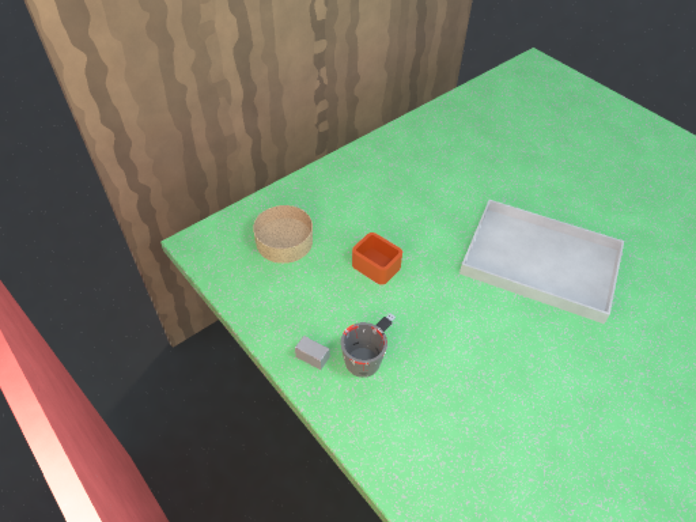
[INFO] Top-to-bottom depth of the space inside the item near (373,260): 3.4 centimeters
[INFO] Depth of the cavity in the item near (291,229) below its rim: 3.2 centimeters
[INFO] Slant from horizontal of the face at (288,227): 0 deg
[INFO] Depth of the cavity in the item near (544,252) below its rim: 2.3 centimeters
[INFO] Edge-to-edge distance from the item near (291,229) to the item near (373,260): 7.9 centimeters
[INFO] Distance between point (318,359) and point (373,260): 22.9 centimeters
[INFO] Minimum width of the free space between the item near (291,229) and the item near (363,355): 19.5 centimeters
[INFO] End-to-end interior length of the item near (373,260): 6.1 centimeters
